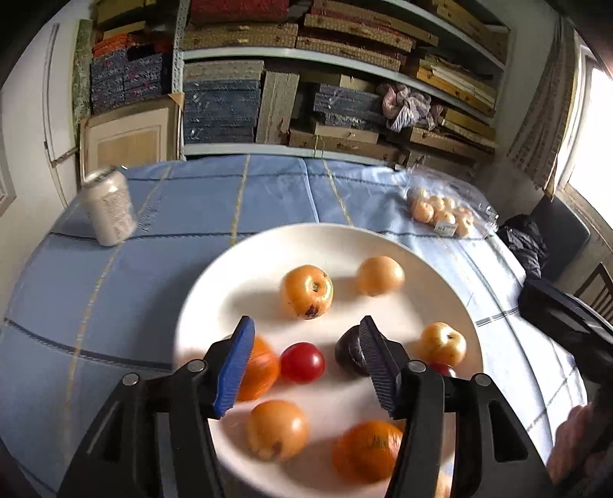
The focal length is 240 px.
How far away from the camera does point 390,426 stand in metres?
0.110

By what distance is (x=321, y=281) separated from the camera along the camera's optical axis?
18.9 cm

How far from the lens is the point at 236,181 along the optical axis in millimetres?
370

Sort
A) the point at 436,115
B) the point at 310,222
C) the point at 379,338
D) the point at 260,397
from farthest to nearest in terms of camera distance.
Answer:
1. the point at 436,115
2. the point at 310,222
3. the point at 260,397
4. the point at 379,338

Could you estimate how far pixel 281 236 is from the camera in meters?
0.235

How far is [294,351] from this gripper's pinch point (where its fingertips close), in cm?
3.4

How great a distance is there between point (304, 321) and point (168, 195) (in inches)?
11.60

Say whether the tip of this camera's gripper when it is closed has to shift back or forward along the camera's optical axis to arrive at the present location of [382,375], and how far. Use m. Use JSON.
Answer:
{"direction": "back", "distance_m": 0.053}

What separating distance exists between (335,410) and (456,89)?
1511mm

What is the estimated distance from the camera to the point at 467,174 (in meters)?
1.223

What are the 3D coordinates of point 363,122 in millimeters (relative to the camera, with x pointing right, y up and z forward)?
(294, 725, 1056)

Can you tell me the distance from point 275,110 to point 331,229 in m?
1.053

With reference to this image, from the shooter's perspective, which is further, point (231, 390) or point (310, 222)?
point (310, 222)

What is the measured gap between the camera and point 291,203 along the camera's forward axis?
34.5 cm

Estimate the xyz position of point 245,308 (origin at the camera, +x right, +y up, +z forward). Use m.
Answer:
(-0.053, -0.041, 0.194)

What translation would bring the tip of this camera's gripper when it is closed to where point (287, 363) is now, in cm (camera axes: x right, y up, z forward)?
(-1.3, -3.3, 1.5)

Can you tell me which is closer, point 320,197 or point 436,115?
point 320,197

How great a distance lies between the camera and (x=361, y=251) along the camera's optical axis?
0.255 meters

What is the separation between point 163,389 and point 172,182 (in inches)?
15.25

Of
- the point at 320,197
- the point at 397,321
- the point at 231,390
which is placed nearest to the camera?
the point at 231,390

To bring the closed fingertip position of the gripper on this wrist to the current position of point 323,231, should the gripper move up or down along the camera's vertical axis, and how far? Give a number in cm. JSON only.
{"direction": "up", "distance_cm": 6.6}

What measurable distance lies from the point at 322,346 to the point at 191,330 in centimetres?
10.4

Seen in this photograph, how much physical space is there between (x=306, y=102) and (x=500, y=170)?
4.275ft

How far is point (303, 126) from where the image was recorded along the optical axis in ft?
3.739

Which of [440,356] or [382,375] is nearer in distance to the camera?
[382,375]

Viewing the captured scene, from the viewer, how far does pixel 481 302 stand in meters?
0.255

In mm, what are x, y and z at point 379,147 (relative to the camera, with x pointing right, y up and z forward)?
(402, 630, 1161)
